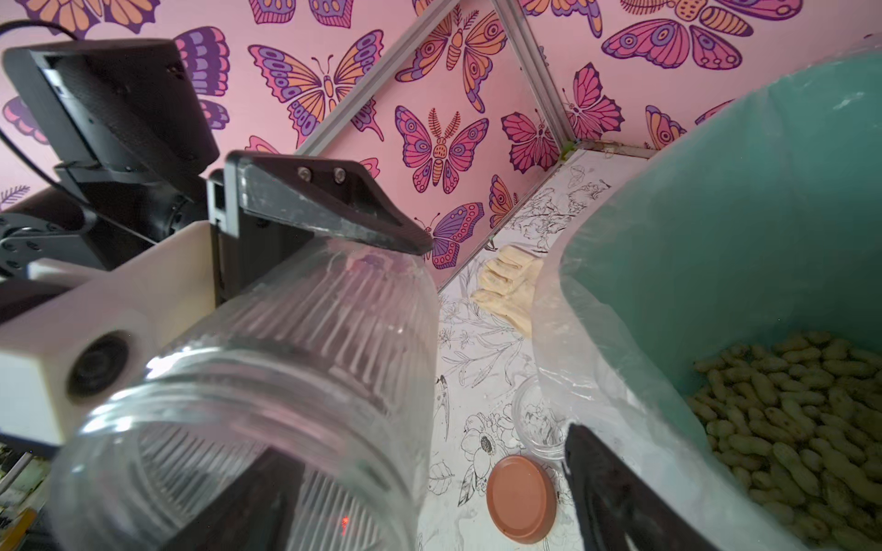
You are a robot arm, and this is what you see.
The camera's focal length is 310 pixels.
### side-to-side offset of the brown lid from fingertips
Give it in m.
It comes to 0.103 m to the right.

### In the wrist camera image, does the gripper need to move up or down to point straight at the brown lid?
I'd say down.

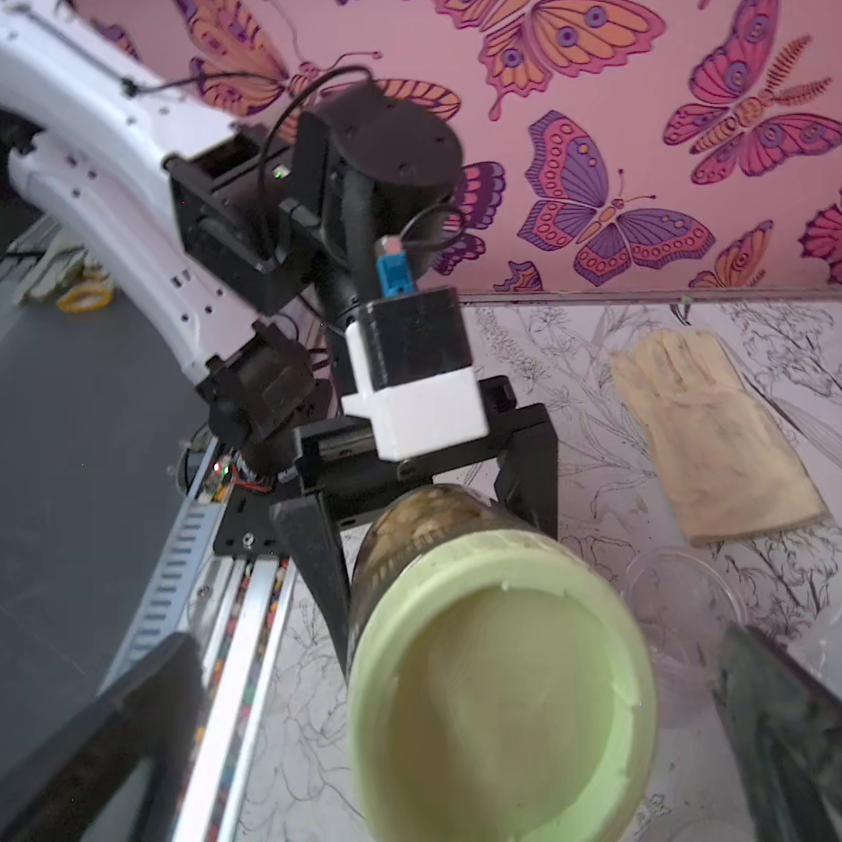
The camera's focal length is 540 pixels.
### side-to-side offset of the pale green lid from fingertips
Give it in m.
It comes to 0.011 m to the right.

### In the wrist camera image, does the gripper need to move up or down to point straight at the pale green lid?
I'd say down.

